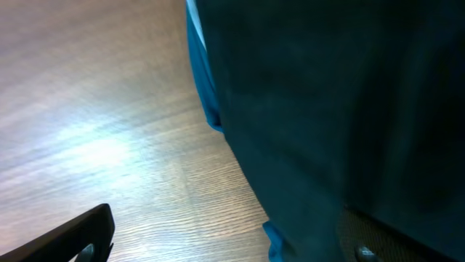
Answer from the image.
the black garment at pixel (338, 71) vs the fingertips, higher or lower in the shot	higher
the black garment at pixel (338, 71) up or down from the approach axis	up
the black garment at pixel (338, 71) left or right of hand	right
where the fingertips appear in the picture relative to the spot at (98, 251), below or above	above
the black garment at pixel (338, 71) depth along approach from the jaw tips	7.4 cm
